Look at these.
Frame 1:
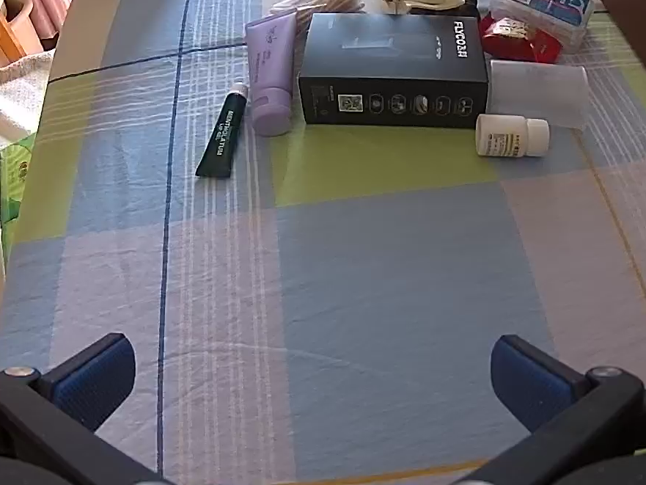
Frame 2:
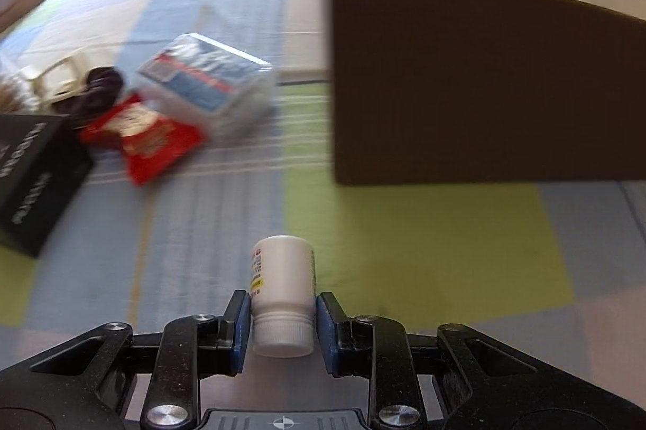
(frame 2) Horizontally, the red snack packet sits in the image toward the left.
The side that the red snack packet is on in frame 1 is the right.
